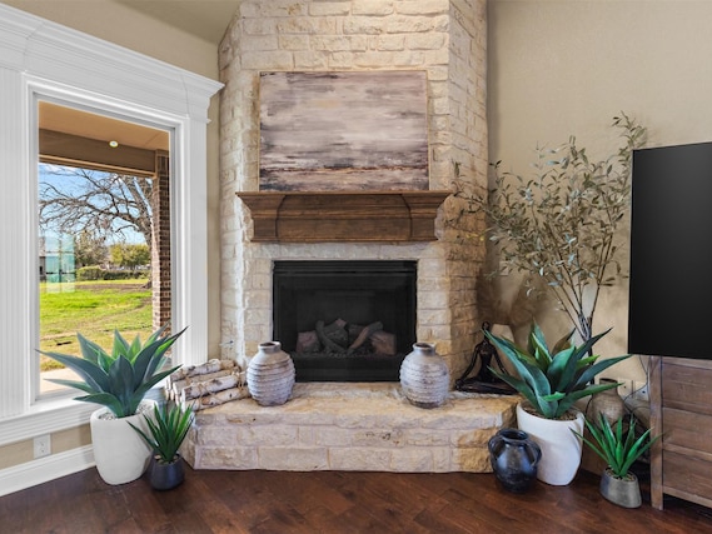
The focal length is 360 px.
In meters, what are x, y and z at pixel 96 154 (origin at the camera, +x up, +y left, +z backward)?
(0.71, 1.63, -2.23)

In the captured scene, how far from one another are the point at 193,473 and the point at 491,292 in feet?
7.24

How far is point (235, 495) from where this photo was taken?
69.1 inches

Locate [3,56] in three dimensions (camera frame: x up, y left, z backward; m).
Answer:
(1.05, 1.77, -1.76)

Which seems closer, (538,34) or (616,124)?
(616,124)

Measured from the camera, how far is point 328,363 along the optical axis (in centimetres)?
245

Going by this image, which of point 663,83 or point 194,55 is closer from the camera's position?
point 663,83

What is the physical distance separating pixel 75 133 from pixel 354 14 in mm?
1895

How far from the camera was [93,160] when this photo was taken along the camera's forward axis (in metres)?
2.22

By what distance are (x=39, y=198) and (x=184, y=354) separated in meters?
1.27

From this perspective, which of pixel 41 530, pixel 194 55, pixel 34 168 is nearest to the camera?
pixel 41 530

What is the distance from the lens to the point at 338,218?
2.28 m

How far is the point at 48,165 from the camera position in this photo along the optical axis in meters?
2.05

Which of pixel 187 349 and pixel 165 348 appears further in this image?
pixel 187 349

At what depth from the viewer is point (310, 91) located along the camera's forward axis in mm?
2319

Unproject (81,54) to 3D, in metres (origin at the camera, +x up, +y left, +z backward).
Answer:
(1.20, 1.54, -1.99)

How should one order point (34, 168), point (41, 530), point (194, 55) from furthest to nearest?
point (194, 55), point (34, 168), point (41, 530)

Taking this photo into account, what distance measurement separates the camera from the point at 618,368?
87.6 inches

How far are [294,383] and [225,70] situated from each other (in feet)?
7.25

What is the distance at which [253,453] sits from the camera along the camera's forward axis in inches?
77.7

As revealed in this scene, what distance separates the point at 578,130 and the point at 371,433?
2.26m

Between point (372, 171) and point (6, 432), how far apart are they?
242cm

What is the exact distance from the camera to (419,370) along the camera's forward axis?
2.05 m
